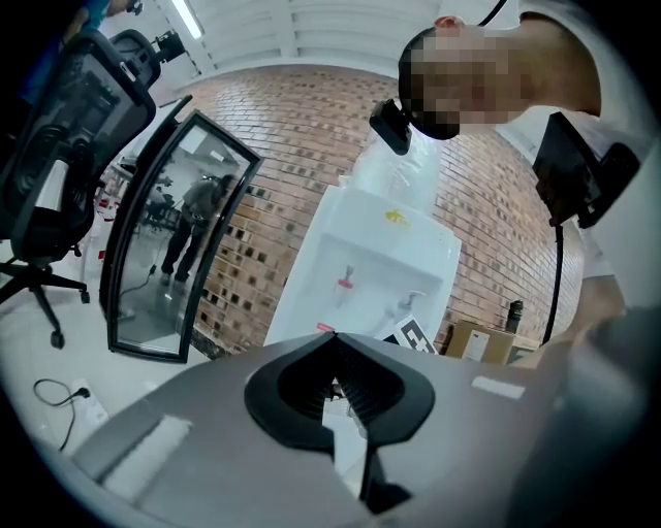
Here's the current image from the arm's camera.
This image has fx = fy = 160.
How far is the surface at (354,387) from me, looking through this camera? About 7.7 cm
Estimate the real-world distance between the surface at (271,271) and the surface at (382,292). About 54.9 cm
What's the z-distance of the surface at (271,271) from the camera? About 66.7 cm
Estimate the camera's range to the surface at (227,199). About 53.3 cm
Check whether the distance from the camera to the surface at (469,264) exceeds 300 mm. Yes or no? Yes
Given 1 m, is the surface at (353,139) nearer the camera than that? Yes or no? Yes
